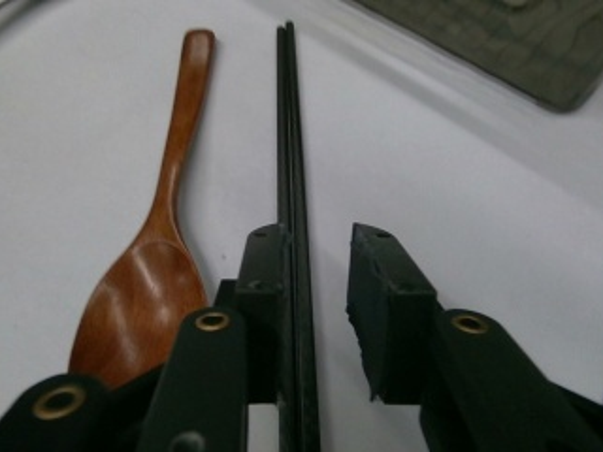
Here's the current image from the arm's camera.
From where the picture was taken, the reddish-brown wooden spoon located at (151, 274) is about 13.3 centimeters away.
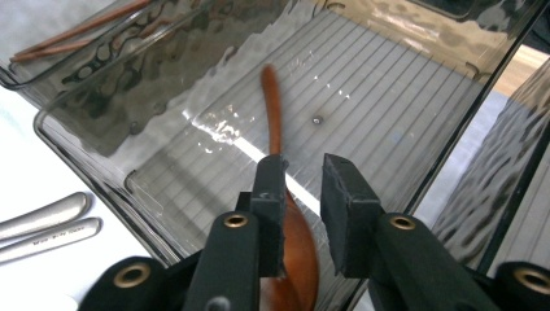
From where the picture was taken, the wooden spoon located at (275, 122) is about 20.9 centimeters away.
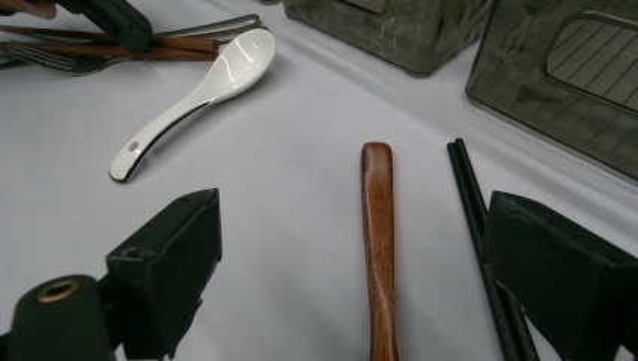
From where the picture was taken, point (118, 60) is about 25.9 centimeters away.
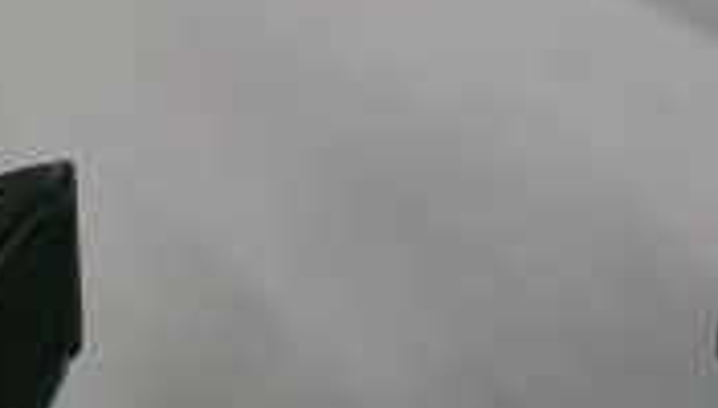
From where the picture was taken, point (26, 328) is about 7.9 centimeters away.
